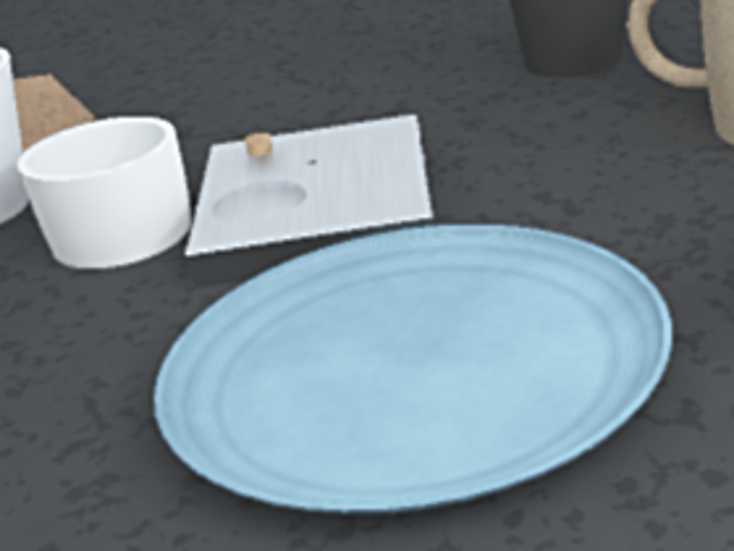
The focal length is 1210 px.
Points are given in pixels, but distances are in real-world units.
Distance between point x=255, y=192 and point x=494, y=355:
0.19 m
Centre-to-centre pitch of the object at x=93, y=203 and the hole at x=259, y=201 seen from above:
0.08 m
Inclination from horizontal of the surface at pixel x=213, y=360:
20°
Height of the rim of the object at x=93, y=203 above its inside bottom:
0.04 m
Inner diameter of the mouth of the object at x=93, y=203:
0.06 m
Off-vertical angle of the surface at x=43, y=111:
0°
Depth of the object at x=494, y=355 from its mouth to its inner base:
0.01 m
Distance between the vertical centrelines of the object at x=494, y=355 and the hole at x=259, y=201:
0.15 m
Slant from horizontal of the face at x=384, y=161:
0°
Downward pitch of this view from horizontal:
28°
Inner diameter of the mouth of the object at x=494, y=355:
0.18 m
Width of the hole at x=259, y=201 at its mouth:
0.04 m
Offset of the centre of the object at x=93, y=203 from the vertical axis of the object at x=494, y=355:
0.21 m
